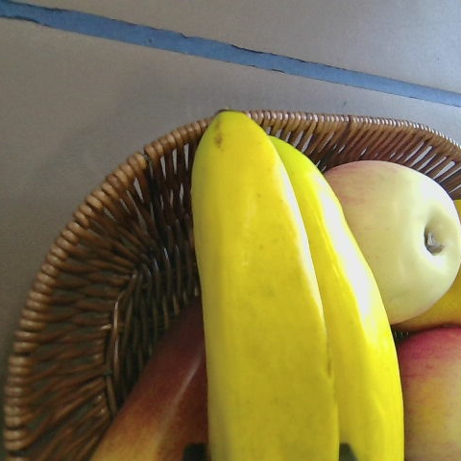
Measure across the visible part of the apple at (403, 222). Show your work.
Real size: about 7.0 cm
Opposite edges: (376, 161), (437, 299)
Apparent size = sqrt((437 - 376)^2 + (299 - 161)^2) = 151 px
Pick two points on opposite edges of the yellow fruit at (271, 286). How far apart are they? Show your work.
Real size: about 3.8 cm
Opposite edges: (201, 291), (317, 283)
Apparent size = sqrt((317 - 201)^2 + (291 - 283)^2) = 116 px
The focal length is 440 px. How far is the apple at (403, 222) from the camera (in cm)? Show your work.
Depth = focal length * real size / apparent size = 440 * 7.0 / 151 = 20.4 cm
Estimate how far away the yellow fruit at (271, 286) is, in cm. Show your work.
Depth = focal length * real size / apparent size = 440 * 3.8 / 116 = 14.4 cm
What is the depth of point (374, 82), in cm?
29.4
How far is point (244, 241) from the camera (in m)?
0.141
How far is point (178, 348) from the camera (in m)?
0.180
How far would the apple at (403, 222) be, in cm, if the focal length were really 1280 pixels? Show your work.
Depth = focal length * real size / apparent size = 1280 * 7.0 / 151 = 59.3 cm
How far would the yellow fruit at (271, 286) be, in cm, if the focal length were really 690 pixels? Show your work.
Depth = focal length * real size / apparent size = 690 * 3.8 / 116 = 22.6 cm
